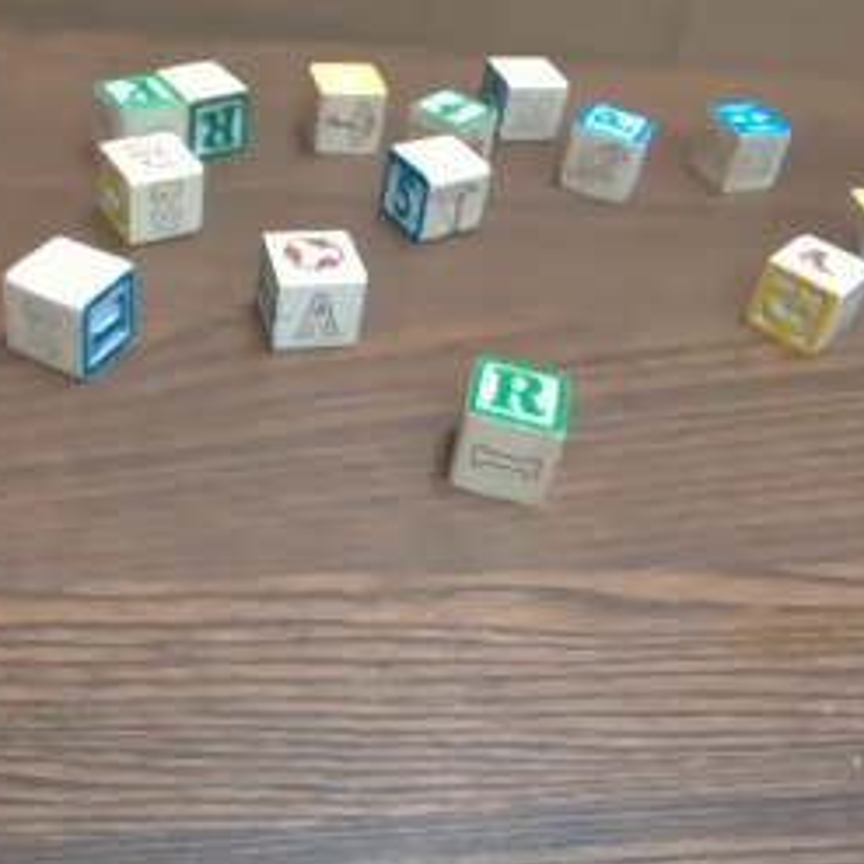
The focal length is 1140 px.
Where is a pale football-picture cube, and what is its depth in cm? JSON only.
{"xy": [68, 292], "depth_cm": 35.4}
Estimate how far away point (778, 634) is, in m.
0.318
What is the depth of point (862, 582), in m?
0.338
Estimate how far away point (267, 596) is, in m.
0.307
